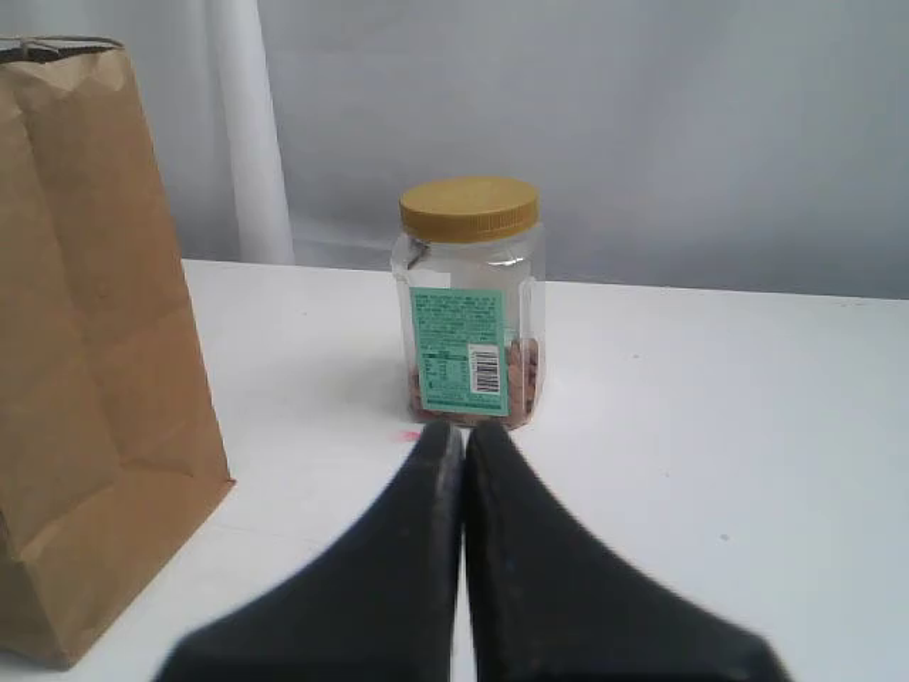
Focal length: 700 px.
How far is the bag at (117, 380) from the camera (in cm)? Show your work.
True size ~ 28.8 cm
Edge pixels: (117, 43), (117, 617)
Size in the image = 617 - 43 = 574 px
Distance = focal length * true size / size in the image = 700 * 28.8 / 574 = 35.1 cm
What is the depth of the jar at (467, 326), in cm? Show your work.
True size ~ 17.3 cm
Edge pixels: (467, 176), (467, 424)
Size in the image = 424 - 176 = 248 px
Distance = focal length * true size / size in the image = 700 * 17.3 / 248 = 48.8 cm
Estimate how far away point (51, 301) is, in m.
0.314
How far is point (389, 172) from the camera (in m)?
0.865
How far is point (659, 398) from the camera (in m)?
0.518
